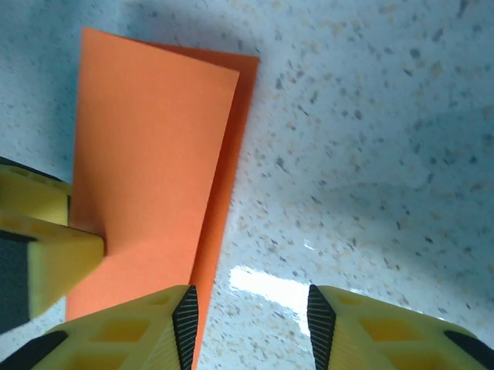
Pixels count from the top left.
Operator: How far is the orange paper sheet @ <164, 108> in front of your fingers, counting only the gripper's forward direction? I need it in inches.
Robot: It's 2.4 inches.
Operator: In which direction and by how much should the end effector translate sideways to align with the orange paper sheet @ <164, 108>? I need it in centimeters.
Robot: 3.7 centimeters left or so.
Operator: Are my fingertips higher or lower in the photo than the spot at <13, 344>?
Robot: The fingertips are higher in the photo.
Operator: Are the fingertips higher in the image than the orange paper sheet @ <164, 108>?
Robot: No.
